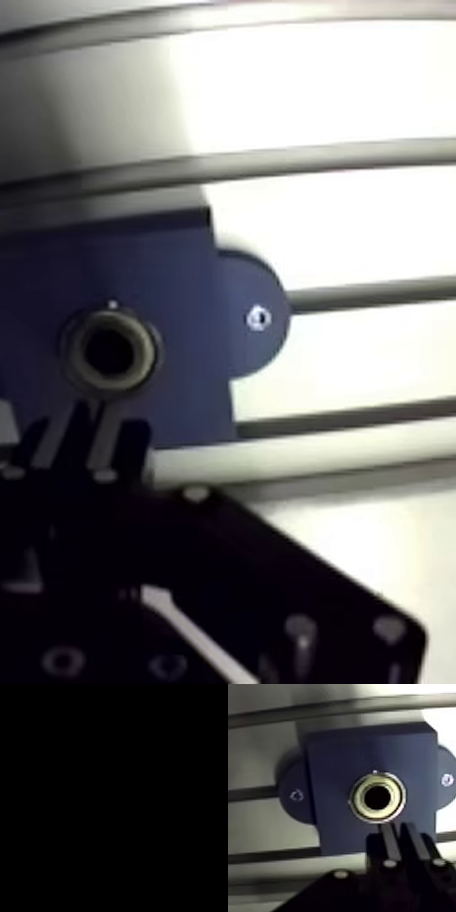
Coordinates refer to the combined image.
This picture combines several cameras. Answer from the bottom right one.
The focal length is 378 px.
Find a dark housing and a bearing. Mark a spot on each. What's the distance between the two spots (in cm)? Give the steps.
Dark housing: pixel (408, 761), depth ≈ 21.2 cm
Bearing: pixel (359, 798), depth ≈ 22.0 cm
Difference across the image ≈ 3.5 cm
Depth difference = 22.0 − 21.2 = 0.8 cm
Total distance = √(difference across the image² + depth difference²) = √(3.5² + 0.8²) = 3.6 cm
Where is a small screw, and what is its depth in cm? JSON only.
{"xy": [298, 793], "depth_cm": 23.6}
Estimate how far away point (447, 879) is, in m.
0.126
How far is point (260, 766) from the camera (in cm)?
23.6
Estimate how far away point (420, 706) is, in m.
0.226
